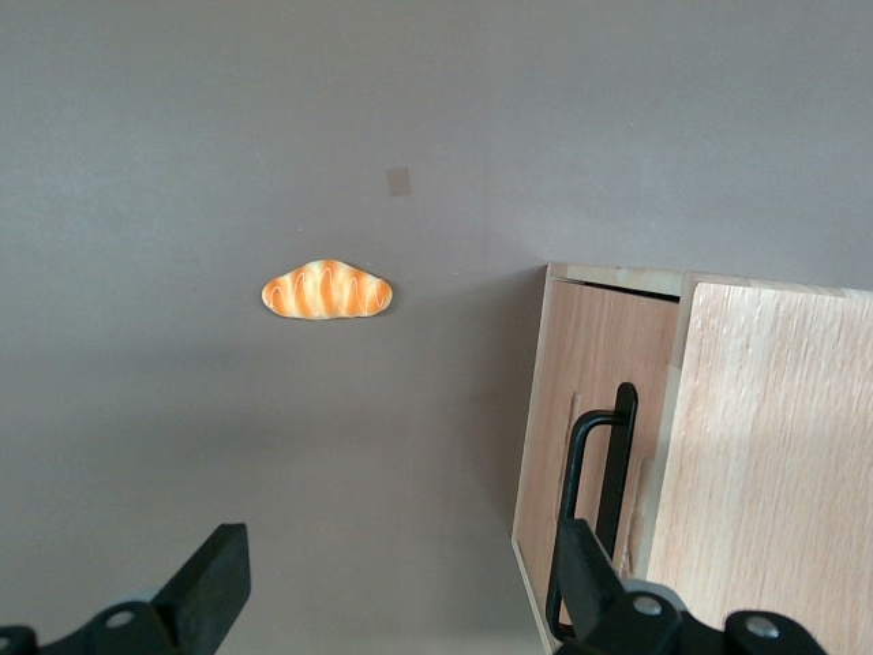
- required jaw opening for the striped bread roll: 62 mm
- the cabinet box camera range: 285 mm
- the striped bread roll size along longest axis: 135 mm
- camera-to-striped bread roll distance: 554 mm
